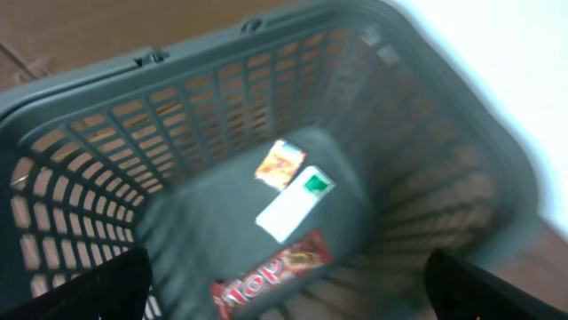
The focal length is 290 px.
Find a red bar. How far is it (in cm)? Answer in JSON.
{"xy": [271, 272], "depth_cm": 41.0}
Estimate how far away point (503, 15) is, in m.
0.443
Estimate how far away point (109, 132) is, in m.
0.295
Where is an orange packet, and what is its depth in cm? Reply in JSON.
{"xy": [279, 164], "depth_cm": 46.4}
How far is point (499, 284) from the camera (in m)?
0.068
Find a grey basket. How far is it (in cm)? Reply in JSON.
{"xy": [444, 161], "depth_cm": 33.0}
